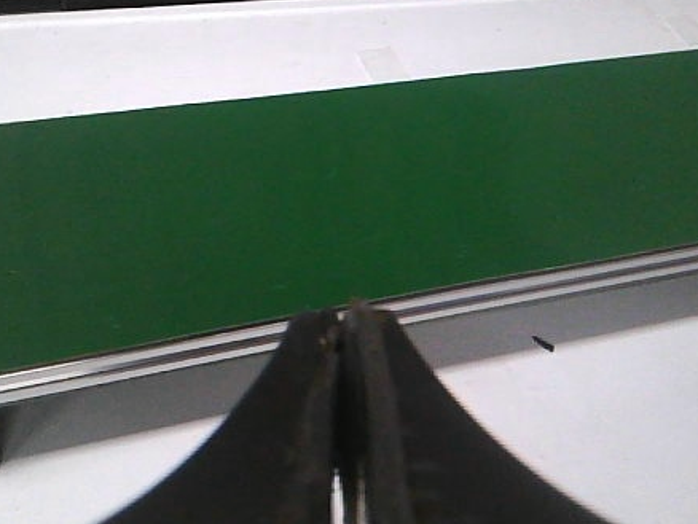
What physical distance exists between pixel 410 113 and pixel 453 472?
380 mm

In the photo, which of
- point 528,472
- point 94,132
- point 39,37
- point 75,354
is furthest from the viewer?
point 39,37

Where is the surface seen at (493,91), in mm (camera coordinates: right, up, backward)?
(87, 102, -462)

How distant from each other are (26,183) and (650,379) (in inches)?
13.27

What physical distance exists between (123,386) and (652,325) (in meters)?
0.29

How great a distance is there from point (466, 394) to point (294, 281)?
11.8 cm

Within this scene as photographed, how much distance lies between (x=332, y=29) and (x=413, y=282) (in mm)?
308

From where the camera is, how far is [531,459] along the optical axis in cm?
39.4

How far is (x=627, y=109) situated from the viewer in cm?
45.8

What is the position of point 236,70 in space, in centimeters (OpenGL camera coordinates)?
(-8.2, 13.8, -55.5)

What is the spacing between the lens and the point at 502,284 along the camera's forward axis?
373 mm

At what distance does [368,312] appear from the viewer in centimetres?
11.7

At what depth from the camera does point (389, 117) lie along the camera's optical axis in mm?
438

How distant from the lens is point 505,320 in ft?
1.46

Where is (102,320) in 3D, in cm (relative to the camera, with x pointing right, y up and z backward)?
(-10.4, -2.5, -33.4)

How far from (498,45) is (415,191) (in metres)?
0.27

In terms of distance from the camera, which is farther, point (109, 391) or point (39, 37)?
point (39, 37)

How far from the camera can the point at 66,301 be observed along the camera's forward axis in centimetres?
33.8

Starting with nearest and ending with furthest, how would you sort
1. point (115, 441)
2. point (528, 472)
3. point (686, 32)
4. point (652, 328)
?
point (528, 472), point (115, 441), point (652, 328), point (686, 32)

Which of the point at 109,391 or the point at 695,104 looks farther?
the point at 695,104

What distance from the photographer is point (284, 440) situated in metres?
0.08

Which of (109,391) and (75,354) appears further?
(109,391)

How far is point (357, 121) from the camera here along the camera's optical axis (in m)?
0.43
